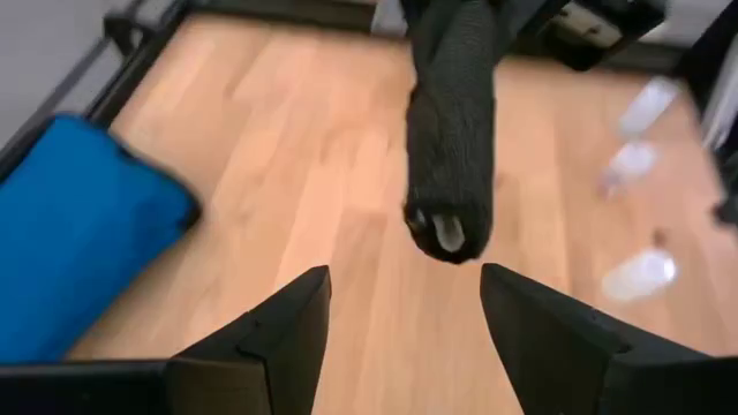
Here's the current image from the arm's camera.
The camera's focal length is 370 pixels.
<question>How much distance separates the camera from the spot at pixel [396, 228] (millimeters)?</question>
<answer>393</answer>
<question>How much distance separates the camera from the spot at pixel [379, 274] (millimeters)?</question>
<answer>368</answer>
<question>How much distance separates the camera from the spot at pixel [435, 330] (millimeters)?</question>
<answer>342</answer>
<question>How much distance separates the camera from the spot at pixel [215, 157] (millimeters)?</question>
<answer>432</answer>
